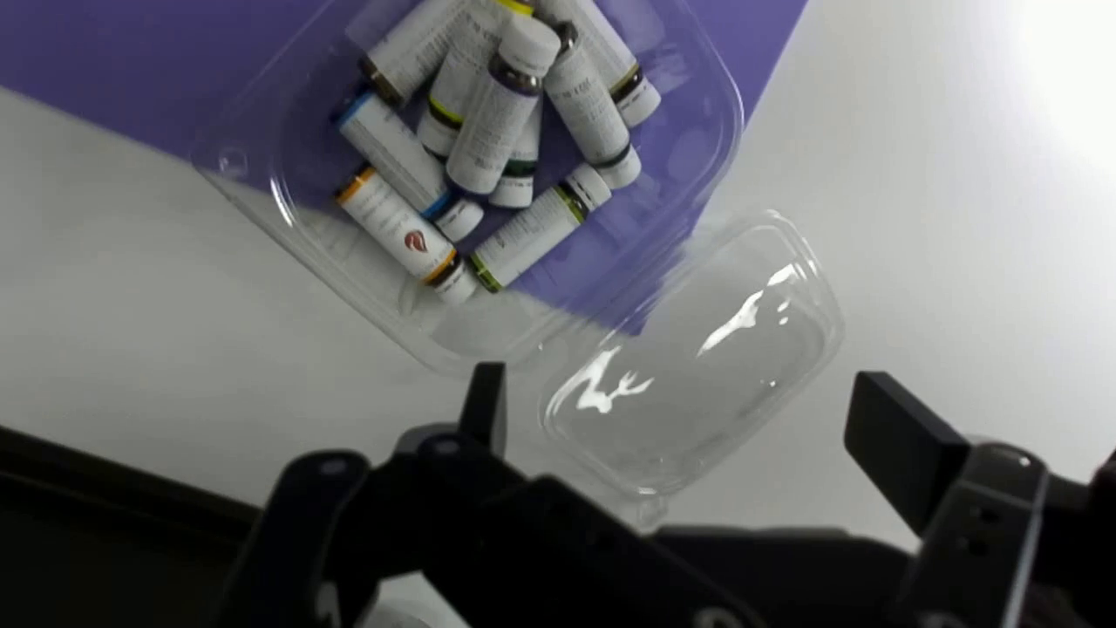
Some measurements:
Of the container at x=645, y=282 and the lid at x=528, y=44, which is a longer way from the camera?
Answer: container
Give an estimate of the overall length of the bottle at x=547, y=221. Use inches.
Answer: 3.1
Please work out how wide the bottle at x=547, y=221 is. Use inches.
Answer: 0.9
